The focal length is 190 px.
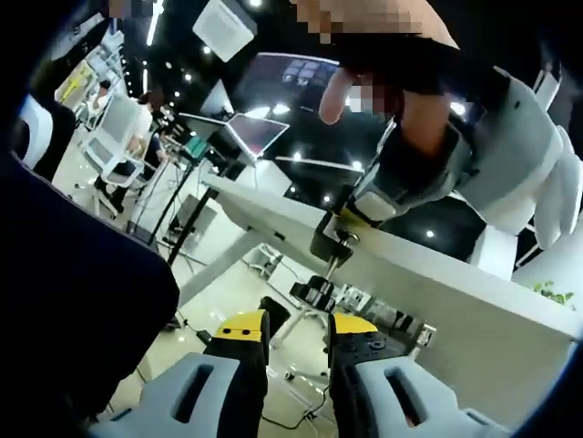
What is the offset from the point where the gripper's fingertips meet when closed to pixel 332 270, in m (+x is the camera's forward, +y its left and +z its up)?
(0.025, -0.015, 0.014)

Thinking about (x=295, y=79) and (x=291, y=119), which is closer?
(x=295, y=79)

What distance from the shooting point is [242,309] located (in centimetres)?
169.7

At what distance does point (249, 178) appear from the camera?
4562 millimetres

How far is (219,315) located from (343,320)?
155.1 cm

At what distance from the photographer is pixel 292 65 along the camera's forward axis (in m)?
0.778

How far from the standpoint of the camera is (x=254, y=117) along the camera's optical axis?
0.859m

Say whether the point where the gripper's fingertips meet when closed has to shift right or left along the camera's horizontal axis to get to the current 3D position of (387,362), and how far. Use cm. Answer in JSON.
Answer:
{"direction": "right", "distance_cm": 2.1}

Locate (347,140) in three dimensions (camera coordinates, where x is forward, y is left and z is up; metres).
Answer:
(3.268, -0.866, 1.457)

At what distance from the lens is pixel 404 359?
5.1cm

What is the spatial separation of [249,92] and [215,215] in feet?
5.012

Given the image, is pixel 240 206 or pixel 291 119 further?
pixel 291 119

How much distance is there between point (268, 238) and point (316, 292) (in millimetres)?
518

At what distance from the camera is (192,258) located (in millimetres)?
1994

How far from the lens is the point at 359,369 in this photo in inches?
1.97

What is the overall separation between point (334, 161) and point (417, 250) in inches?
162.11

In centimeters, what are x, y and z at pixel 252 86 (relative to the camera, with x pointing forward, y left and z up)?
(87.2, 27.1, 75.6)

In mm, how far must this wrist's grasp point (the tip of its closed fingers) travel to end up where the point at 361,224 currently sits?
86

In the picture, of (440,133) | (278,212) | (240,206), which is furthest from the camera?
(240,206)

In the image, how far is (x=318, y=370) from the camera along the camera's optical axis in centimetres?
119.5

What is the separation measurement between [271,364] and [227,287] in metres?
1.211

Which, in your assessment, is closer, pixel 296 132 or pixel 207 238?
pixel 207 238

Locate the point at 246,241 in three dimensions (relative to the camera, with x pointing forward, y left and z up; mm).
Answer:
(646, 188, -74)

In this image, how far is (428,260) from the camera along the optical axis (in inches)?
5.38

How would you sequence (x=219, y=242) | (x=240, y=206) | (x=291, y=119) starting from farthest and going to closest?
1. (x=291, y=119)
2. (x=219, y=242)
3. (x=240, y=206)

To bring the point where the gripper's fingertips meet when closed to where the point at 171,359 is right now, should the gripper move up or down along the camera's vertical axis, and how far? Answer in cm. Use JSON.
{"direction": "down", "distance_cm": 55.4}

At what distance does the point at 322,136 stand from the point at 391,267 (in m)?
3.764
